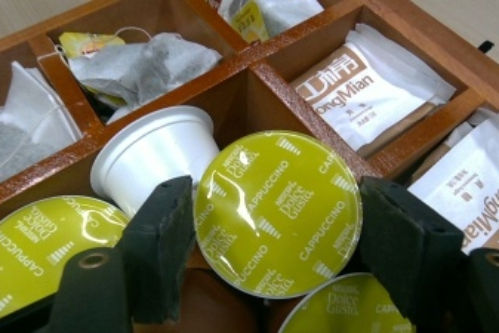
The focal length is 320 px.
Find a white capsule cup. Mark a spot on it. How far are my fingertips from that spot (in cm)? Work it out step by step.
Where the fingertips would meet: pixel (272, 196), depth ≈ 11.2 cm
White capsule cup: pixel (156, 156), depth ≈ 10.8 cm
Ahead = object depth − fingertip depth = 10.8 − 11.2 = -0.4 cm
Right of the fingertips ≈ -3.9 cm
Down from the fingertips ≈ -1.4 cm
Total distance = √(ahead² + right² + down²) = √((-0.4)² + (-3.9)² + (-1.4)²) = 4.2 cm
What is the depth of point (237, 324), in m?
0.10
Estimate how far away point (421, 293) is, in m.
0.07
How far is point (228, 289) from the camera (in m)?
0.10
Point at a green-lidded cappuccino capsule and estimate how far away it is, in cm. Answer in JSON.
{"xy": [277, 212], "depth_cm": 10.0}
